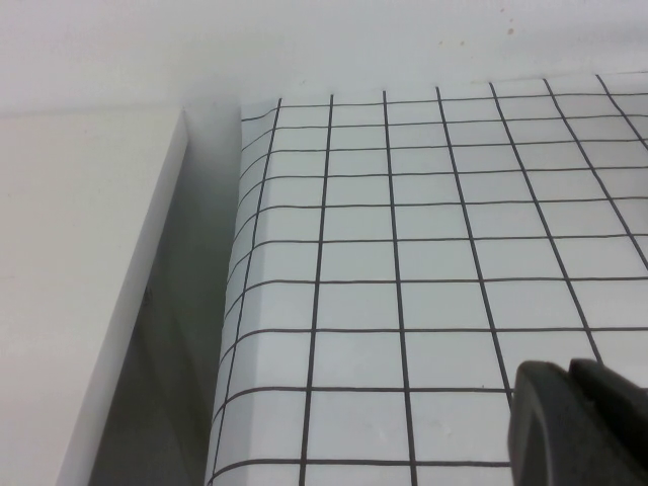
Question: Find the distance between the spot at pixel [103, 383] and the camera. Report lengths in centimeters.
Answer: 34.6 cm.

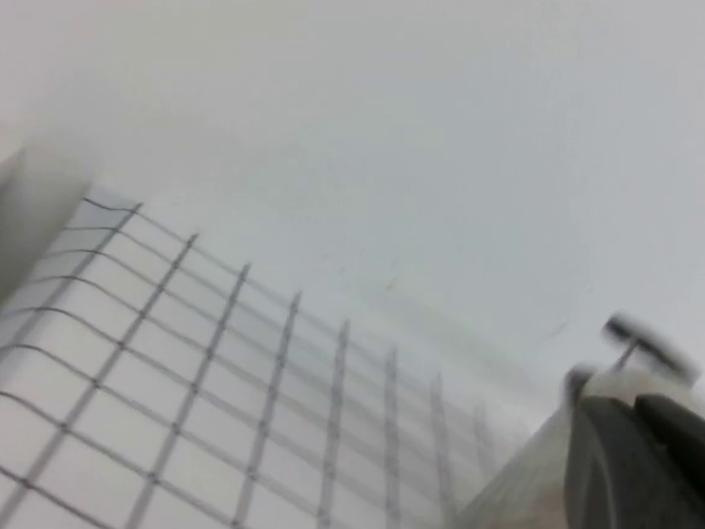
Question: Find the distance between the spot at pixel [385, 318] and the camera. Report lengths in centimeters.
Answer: 64.7 cm.

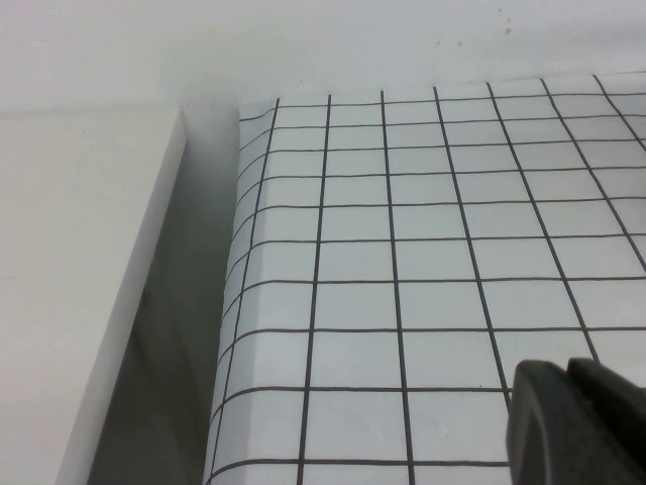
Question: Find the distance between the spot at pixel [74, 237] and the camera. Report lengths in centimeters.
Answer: 43.7 cm.

